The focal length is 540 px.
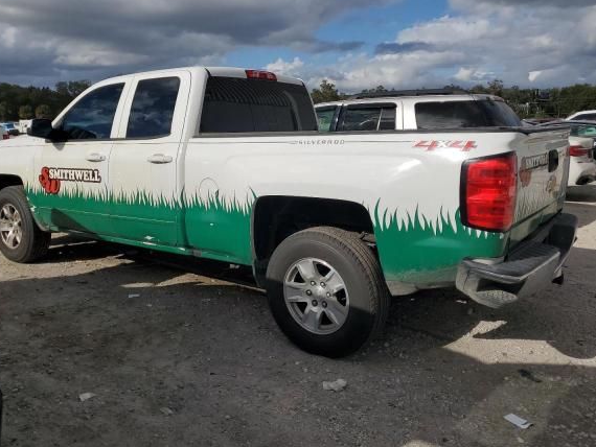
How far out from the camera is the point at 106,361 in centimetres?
358

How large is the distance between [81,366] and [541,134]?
3302 mm

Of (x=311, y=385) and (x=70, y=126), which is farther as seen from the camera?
(x=70, y=126)

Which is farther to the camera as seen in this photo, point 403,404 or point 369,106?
point 369,106

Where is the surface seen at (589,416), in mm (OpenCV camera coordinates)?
(1589, 1052, 2979)

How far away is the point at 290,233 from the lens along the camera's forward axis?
4119 millimetres

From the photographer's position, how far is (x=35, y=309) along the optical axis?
14.7 feet

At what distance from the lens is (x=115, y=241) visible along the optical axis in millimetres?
4868

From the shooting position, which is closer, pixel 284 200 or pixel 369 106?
pixel 284 200

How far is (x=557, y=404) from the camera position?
3099mm

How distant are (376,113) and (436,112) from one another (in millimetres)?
876

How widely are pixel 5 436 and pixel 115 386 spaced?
666 mm

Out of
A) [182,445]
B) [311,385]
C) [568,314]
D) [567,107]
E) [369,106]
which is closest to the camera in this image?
[182,445]

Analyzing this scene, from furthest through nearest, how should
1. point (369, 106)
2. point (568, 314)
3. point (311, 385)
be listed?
point (369, 106) → point (568, 314) → point (311, 385)

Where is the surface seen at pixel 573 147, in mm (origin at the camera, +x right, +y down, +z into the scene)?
(5226, -1441, 10259)

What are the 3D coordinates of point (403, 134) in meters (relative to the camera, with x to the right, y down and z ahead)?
(0.62, -0.53, 3.16)

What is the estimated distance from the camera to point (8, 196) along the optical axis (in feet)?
18.5

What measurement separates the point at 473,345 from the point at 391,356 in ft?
2.11

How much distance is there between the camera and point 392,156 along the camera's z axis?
312 centimetres

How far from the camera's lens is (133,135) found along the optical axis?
14.9ft

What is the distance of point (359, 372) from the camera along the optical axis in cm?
347

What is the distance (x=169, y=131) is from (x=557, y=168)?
2.95 meters

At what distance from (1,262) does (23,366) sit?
2902 millimetres
